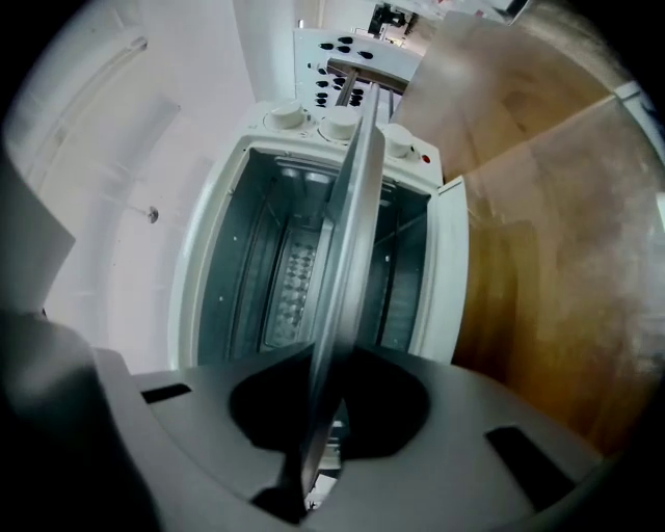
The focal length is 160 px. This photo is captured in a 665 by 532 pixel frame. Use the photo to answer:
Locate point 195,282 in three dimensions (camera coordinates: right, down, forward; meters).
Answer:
(-0.123, 0.017, 0.114)

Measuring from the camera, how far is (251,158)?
0.144 meters

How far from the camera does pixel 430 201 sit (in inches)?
6.28

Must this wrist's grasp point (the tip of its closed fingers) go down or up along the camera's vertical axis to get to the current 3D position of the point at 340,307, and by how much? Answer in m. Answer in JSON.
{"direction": "up", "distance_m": 0.034}

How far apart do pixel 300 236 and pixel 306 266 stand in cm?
7.1

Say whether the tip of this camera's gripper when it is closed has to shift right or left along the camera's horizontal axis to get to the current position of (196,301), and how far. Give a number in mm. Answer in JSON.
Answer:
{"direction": "left", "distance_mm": 116}

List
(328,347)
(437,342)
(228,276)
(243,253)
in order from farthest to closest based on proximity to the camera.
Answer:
(243,253) → (228,276) → (437,342) → (328,347)

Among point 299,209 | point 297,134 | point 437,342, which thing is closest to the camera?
point 437,342

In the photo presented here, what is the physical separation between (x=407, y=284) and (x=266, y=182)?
0.771 ft

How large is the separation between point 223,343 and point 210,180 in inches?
7.34

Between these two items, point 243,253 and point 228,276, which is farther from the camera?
point 243,253

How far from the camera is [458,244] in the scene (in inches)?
4.65

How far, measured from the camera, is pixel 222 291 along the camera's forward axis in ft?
0.496

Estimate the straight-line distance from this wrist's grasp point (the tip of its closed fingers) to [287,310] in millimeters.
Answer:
263

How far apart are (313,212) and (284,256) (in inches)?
5.09

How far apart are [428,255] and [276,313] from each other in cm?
32.3

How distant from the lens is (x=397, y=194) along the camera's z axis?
177mm

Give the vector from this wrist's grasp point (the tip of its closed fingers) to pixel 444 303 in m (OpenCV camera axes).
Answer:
(0.105, -0.017, 0.011)

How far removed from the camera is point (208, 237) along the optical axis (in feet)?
0.394

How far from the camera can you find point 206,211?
4.69 inches

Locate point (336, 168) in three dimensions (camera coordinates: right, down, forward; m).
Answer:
(0.004, -0.104, 0.157)

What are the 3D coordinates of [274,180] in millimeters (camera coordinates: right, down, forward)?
(-79, -113, 193)

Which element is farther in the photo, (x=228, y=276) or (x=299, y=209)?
(x=299, y=209)

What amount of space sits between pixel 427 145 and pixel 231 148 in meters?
0.235

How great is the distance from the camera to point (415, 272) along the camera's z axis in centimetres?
18.8

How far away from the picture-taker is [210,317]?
0.440 feet

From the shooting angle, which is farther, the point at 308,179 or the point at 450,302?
the point at 308,179
